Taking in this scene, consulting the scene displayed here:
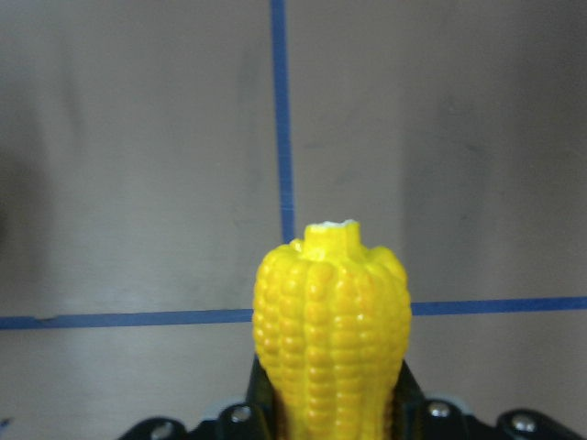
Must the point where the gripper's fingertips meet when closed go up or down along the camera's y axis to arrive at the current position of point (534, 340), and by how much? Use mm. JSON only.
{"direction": "down", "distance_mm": 28}

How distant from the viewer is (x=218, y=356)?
30.9 centimetres

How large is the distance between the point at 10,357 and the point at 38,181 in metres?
0.132

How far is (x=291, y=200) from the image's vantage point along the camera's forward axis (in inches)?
11.53

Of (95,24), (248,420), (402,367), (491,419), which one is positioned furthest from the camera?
(491,419)

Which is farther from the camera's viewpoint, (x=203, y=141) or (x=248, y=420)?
(x=203, y=141)

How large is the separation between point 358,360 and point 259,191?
19.2cm

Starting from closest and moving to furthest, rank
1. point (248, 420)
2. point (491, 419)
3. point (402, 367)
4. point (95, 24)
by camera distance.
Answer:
point (248, 420) → point (402, 367) → point (95, 24) → point (491, 419)

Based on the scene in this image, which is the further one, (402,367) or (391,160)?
(391,160)

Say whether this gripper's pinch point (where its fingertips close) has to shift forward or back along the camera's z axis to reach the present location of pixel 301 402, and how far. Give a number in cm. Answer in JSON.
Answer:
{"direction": "back", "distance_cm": 4.1}

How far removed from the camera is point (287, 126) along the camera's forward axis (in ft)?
0.937

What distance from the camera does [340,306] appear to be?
0.113 m

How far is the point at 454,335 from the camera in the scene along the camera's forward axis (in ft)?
0.994

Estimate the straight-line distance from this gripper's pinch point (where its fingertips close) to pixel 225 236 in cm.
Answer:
15.7

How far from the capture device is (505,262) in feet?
0.974

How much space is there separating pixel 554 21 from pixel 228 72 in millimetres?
214

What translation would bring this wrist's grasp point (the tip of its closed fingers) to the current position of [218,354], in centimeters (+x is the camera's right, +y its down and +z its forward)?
(-6.7, 3.9, 14.9)

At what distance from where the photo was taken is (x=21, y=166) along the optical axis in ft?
0.955

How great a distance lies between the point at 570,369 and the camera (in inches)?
12.08

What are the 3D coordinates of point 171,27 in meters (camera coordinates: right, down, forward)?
(-0.081, -0.127, 0.277)

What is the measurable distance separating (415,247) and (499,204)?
0.064 metres

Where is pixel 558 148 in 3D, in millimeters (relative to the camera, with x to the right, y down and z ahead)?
(177, -49, 286)

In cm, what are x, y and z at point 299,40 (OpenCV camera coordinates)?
(0.3, -11.8, 27.8)

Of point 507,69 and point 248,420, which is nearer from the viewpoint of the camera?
point 248,420

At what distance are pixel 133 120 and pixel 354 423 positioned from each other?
9.58 inches

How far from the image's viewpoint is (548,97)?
0.281 metres

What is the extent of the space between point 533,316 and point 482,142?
0.129 metres
